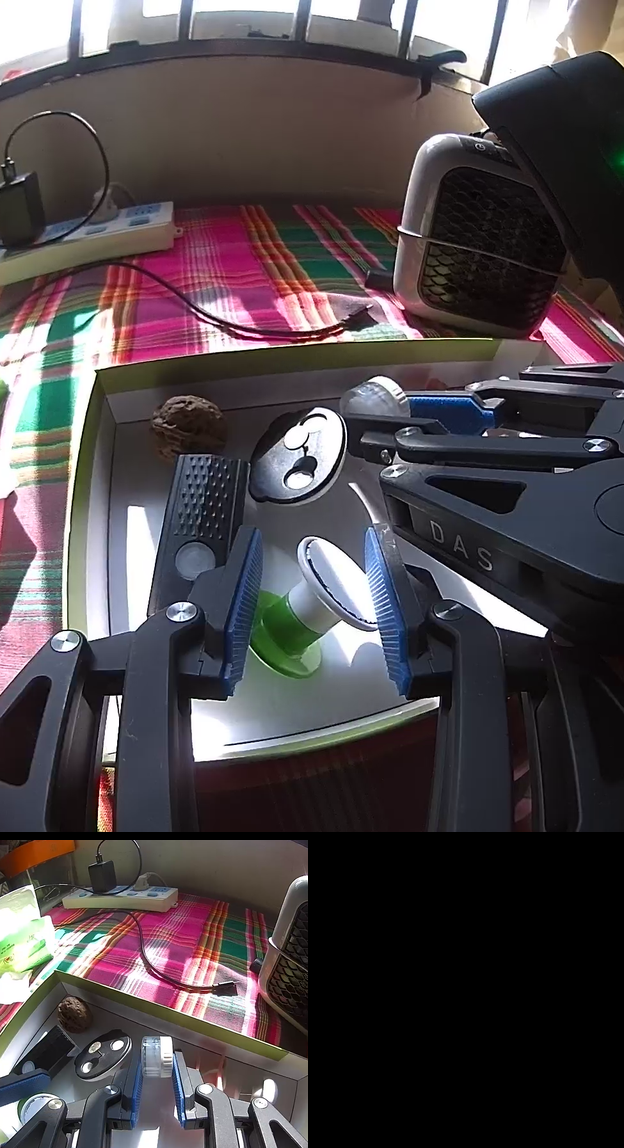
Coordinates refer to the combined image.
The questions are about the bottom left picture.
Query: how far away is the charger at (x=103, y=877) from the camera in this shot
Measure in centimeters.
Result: 28.0 centimeters
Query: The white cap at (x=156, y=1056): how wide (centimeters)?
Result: 1.9 centimeters
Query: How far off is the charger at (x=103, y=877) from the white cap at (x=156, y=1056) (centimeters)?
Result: 35.0 centimeters
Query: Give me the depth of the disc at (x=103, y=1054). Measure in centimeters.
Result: 11.5 centimeters
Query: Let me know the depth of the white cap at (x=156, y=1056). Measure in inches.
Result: 4.1 inches
